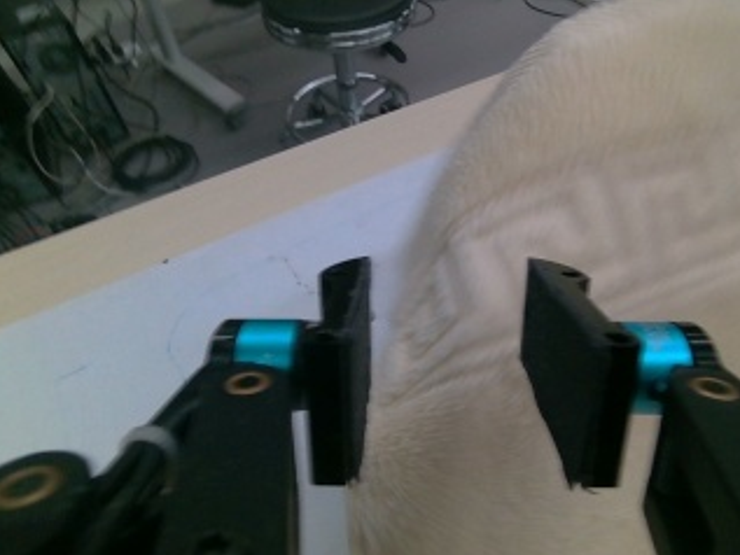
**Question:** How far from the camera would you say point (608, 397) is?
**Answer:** 0.074 metres from the camera.

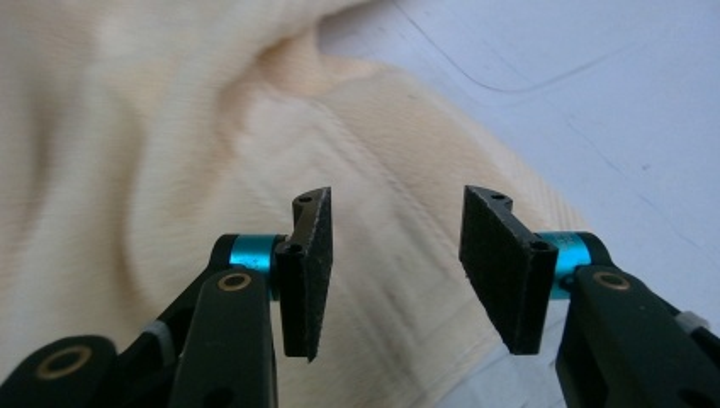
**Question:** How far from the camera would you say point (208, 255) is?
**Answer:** 0.144 metres from the camera.

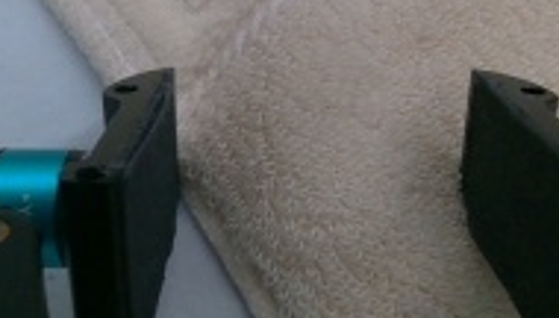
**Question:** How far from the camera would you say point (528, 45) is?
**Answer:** 0.121 metres from the camera.

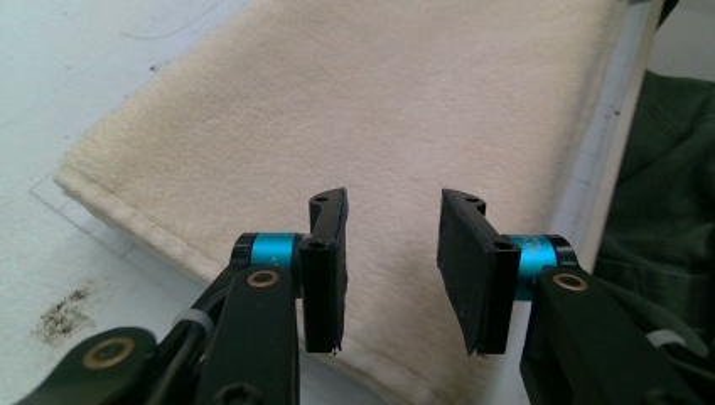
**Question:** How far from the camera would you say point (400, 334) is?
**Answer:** 0.135 metres from the camera.

